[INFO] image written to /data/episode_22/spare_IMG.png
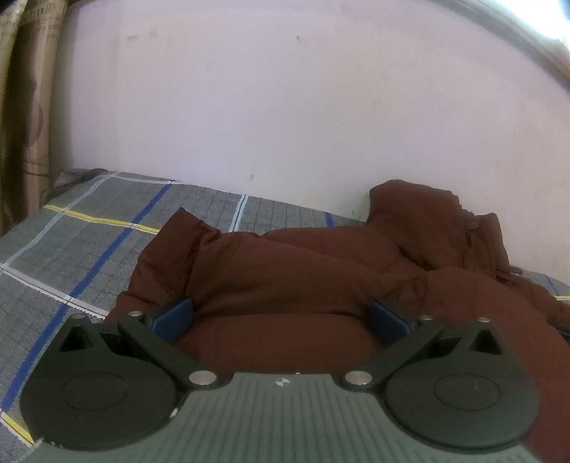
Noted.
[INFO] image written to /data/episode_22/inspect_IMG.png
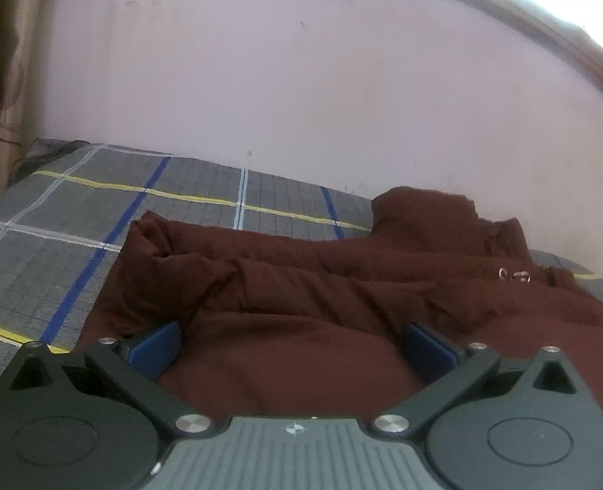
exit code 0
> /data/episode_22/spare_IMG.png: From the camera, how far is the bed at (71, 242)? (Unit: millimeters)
194 mm
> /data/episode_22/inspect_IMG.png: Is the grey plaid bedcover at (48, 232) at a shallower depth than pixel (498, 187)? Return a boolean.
True
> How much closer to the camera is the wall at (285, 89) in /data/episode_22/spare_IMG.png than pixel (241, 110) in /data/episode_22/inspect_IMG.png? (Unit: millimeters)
131 mm
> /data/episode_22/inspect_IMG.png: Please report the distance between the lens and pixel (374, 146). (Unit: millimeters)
439 mm
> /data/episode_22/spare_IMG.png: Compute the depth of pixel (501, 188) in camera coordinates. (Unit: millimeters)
282 mm
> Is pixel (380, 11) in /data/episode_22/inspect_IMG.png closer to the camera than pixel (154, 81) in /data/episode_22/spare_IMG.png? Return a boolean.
False
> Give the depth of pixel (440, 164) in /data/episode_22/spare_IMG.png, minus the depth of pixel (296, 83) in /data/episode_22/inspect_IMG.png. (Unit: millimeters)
-106 mm
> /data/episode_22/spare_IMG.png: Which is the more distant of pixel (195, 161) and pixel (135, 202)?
Pixel (195, 161)
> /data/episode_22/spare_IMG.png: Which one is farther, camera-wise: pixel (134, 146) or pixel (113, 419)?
Pixel (134, 146)
